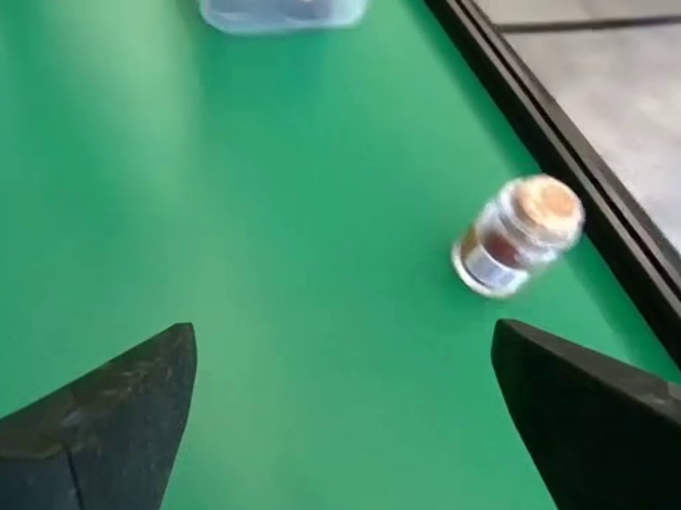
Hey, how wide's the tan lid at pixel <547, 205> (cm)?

3.1 cm

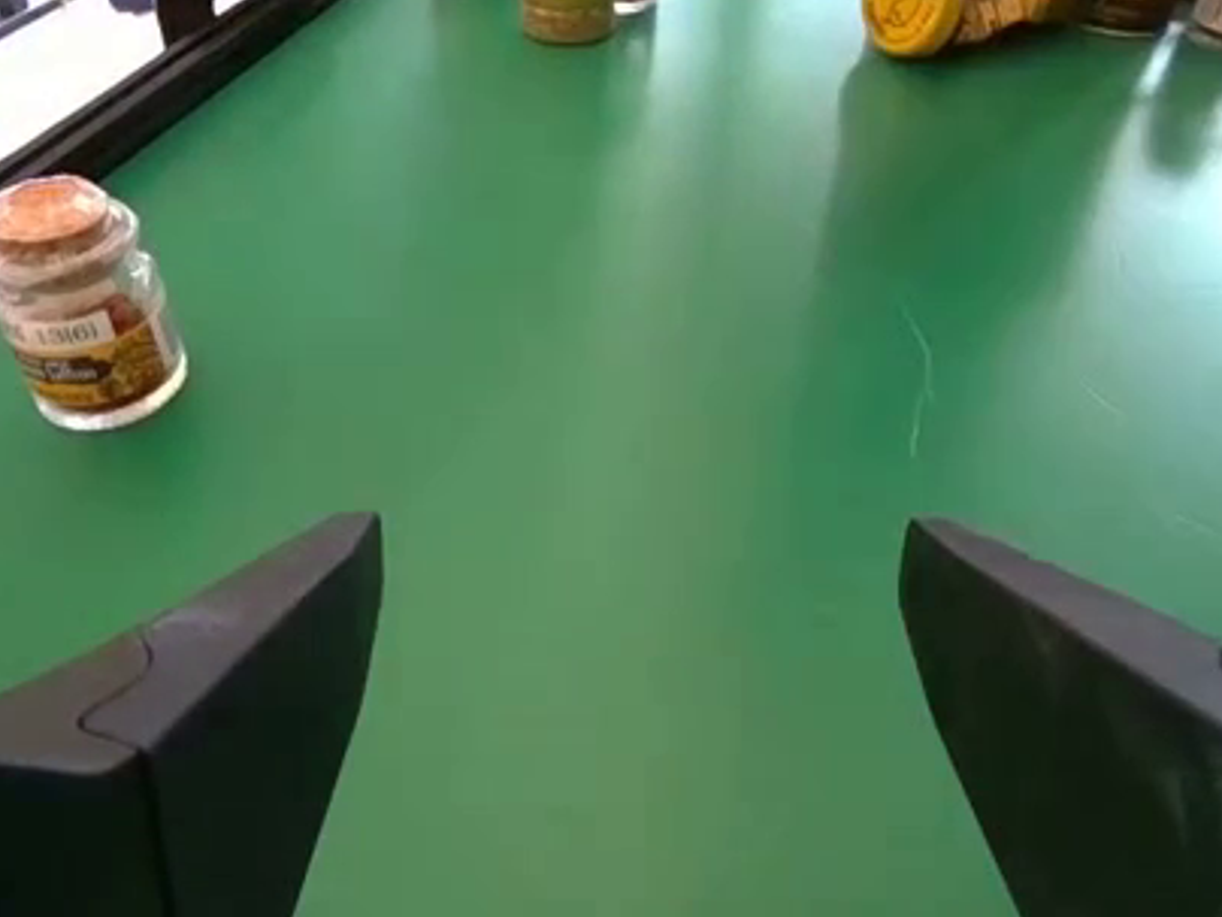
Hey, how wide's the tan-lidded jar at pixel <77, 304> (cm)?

4.0 cm

